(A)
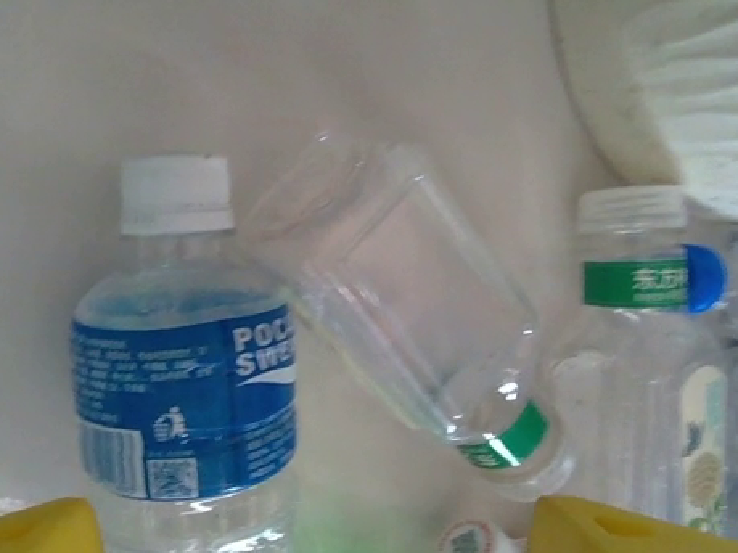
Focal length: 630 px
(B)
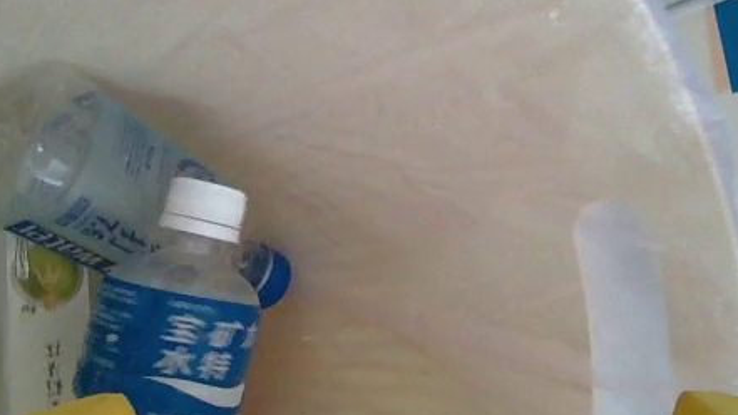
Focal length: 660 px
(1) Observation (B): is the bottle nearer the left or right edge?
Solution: Left
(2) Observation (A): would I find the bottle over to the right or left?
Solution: Left
